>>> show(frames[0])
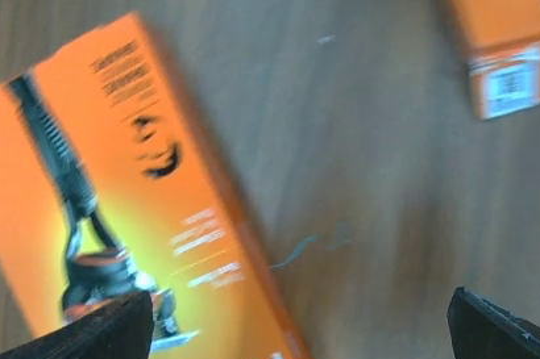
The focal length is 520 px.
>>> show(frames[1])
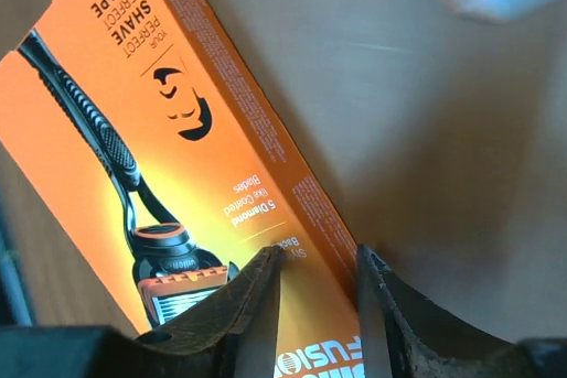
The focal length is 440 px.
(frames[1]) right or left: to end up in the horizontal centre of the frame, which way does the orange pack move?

Right

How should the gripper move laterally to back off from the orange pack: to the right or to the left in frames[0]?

Right

